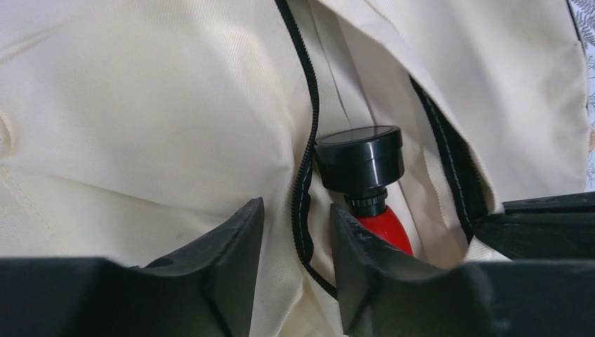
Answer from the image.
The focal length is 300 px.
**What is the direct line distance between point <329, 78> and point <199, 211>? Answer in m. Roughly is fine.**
0.09 metres

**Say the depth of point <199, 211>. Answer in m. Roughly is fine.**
0.15 metres

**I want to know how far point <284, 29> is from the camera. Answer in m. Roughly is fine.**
0.15 metres

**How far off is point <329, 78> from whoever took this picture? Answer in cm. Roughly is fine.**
15 centimetres

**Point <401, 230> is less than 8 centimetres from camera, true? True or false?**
false

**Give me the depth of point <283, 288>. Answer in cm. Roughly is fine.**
16 centimetres

